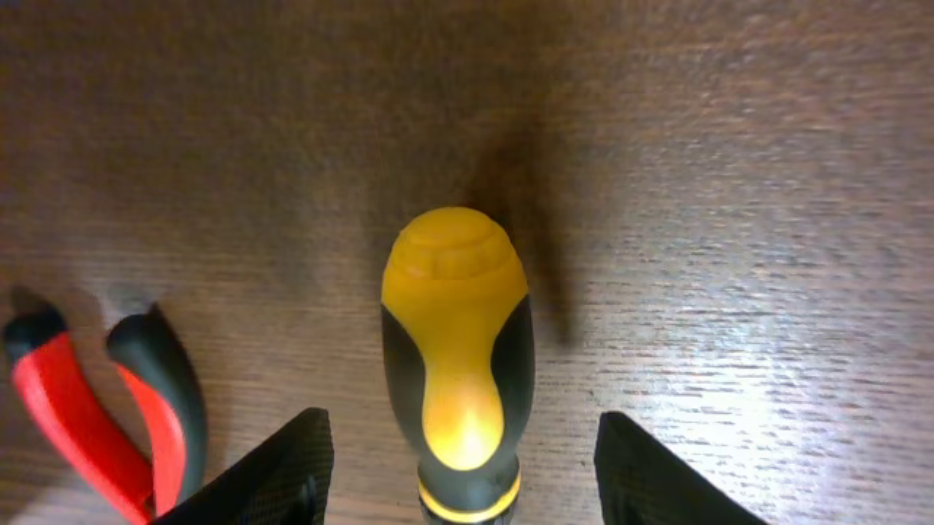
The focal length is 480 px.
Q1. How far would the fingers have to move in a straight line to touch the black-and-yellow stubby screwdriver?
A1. 0.026 meters

